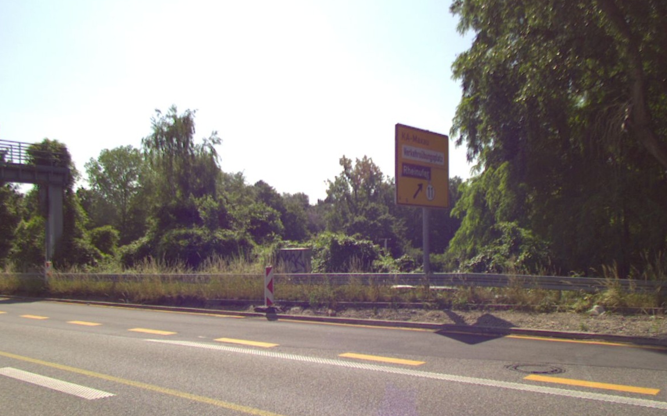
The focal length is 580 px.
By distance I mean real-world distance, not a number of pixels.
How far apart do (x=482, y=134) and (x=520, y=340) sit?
57.9 feet

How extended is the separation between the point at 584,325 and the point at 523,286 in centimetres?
235

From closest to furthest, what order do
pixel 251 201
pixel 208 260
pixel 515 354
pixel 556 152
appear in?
pixel 515 354, pixel 556 152, pixel 208 260, pixel 251 201

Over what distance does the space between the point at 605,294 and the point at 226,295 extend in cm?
1017

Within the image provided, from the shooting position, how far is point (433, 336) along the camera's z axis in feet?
35.3

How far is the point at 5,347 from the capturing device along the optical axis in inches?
399

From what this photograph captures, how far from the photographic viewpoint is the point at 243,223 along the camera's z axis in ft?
97.7

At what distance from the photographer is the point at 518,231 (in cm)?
1817

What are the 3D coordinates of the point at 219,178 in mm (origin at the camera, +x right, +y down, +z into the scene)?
(-6788, -1673, 34559)

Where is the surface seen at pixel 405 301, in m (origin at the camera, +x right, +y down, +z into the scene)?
(1.79, 2.29, 14.44)

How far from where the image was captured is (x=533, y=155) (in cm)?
2038

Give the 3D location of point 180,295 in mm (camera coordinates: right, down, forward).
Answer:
(-4938, 2743, 18428)

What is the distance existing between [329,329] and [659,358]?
244 inches

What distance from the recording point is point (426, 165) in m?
14.7

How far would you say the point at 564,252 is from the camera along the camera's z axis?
1912cm

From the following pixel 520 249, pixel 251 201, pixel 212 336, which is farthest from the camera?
pixel 251 201

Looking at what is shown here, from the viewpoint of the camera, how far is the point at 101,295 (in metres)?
21.3

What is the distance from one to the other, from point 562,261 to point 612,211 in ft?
8.50

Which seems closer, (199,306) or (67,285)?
(199,306)

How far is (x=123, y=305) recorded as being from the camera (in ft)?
63.7

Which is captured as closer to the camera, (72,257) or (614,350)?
(614,350)

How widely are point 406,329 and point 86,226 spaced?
2322cm

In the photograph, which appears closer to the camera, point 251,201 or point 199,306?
point 199,306
